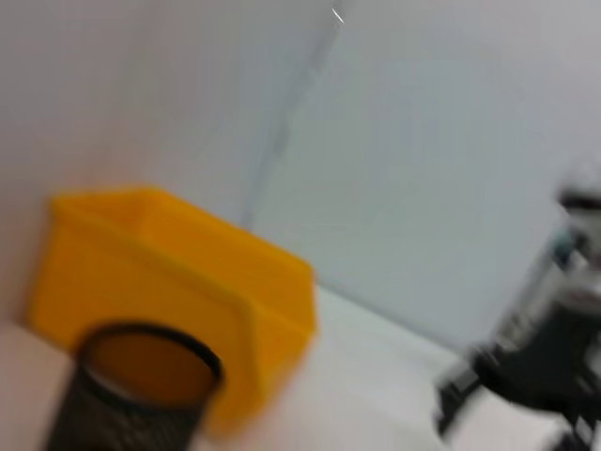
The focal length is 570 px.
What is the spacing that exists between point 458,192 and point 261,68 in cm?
31.8

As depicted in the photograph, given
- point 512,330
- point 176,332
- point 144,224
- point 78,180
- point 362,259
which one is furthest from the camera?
point 512,330

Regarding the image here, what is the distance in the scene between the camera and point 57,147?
42.5 centimetres

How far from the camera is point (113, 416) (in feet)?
0.910

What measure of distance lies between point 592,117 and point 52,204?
637 millimetres

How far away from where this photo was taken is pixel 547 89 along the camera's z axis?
28.90 inches

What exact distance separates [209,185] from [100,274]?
276mm

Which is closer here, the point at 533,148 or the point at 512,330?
the point at 533,148

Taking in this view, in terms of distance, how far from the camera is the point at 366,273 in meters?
0.841

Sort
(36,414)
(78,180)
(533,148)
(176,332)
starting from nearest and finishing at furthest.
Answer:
(176,332), (36,414), (78,180), (533,148)

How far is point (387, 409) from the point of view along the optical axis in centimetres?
58.0

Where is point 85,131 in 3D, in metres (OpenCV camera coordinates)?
(-0.160, -0.075, 0.445)

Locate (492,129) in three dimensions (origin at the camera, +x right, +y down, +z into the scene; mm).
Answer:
(262, -131, 760)

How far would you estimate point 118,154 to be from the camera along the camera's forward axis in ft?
1.636

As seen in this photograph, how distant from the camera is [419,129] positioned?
2.588 feet

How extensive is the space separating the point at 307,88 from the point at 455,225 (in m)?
0.288

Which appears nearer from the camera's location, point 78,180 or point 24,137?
point 24,137

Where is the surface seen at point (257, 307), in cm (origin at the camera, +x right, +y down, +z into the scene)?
(-3.4, 7.5, 53.7)

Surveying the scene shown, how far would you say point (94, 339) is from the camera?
1.043 feet

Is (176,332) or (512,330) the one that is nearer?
(176,332)

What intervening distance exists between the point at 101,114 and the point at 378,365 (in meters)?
0.414

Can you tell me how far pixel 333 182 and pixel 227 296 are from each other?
1.511 ft

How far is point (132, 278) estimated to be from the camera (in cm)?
43.2
